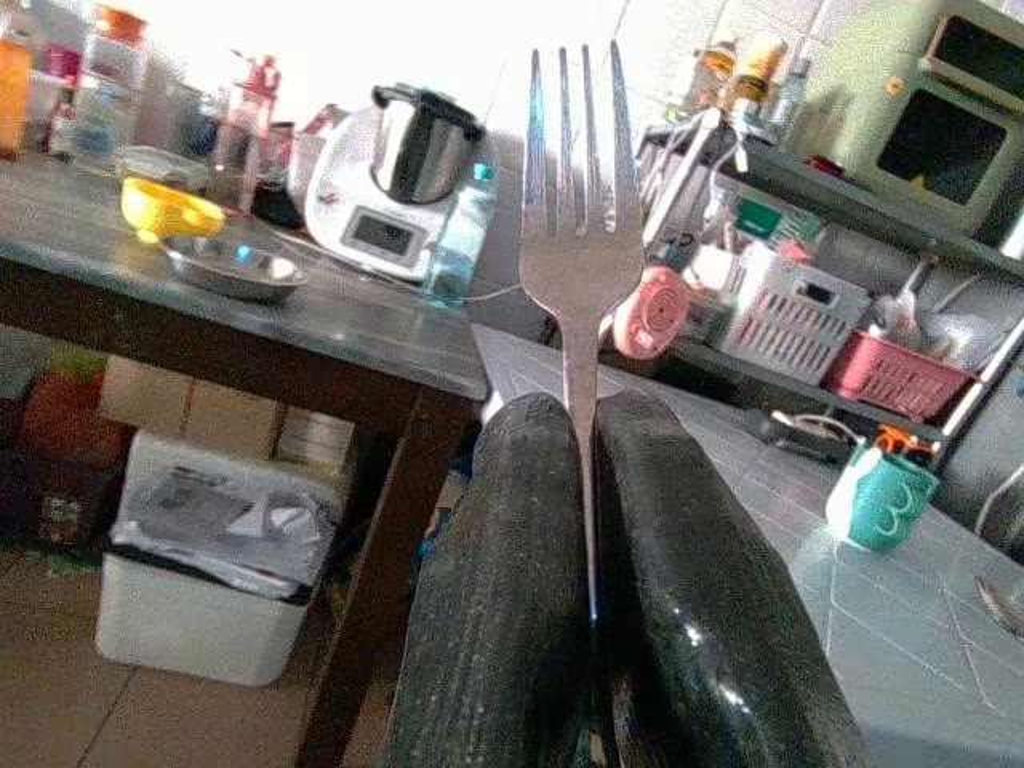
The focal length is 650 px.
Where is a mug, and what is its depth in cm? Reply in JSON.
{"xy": [884, 492], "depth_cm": 65.1}
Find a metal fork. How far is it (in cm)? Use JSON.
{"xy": [581, 264], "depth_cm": 11.9}
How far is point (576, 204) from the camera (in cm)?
12.4
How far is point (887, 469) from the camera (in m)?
0.652
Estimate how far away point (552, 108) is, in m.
0.136
